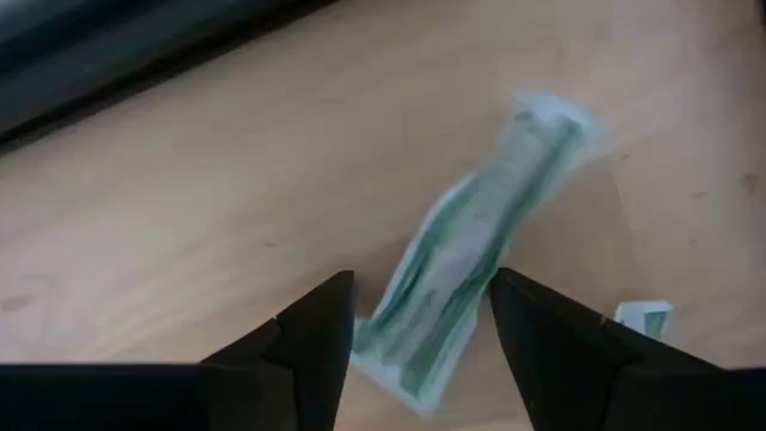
### Are my finger tips less than 3cm off from the narrow pale grey-green strip packet?
Yes.

